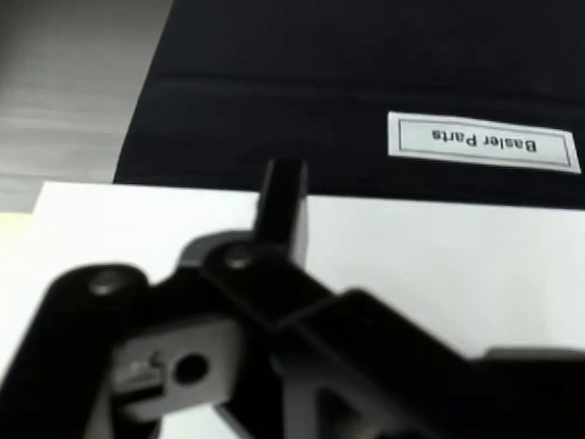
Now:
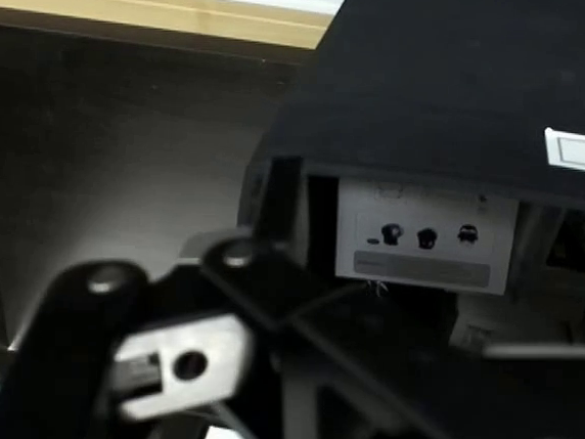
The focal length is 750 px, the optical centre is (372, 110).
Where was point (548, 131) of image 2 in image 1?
[390, 114]
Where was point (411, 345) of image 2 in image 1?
on the gripper
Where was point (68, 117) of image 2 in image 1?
out of view
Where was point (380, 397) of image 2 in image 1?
on the gripper
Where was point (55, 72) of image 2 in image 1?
out of view
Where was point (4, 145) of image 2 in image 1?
out of view
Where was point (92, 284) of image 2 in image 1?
on the gripper
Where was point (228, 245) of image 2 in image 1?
on the gripper
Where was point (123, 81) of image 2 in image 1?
out of view
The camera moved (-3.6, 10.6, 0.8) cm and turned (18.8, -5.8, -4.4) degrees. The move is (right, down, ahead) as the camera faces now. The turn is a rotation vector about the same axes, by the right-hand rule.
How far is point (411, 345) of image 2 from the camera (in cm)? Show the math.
Same point in image 1: it moves with the camera, so can't triangulate
Estimated depth ≈ 8.8 cm
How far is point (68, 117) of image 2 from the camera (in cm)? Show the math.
Same point in image 1: out of view, so can't triangulate
Estimated depth ≈ 70.7 cm
